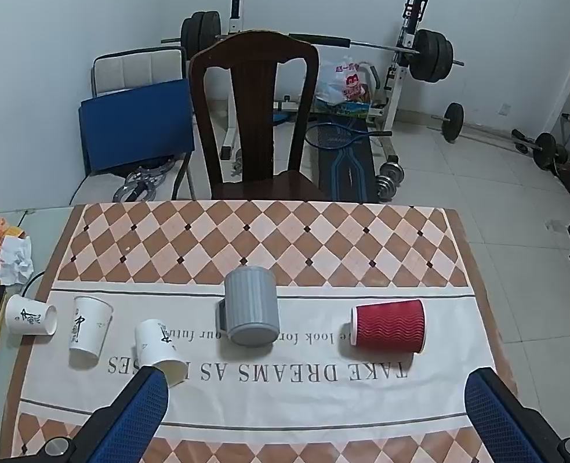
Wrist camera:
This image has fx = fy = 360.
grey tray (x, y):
Not found
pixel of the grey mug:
[251, 306]
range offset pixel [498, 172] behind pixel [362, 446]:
174.7 centimetres
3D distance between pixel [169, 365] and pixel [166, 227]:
32.4 centimetres
